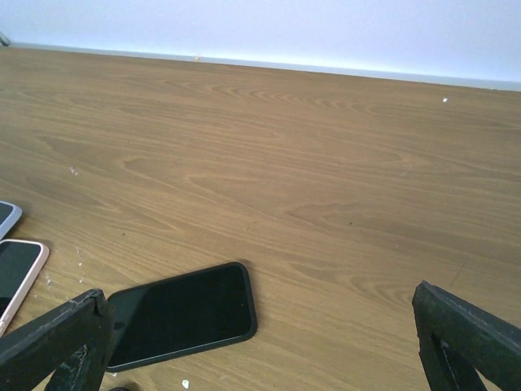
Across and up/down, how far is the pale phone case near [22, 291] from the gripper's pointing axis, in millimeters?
Left by 264 millimeters, then down by 175 millimeters.
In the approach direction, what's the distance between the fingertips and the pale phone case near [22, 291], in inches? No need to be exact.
8 inches.
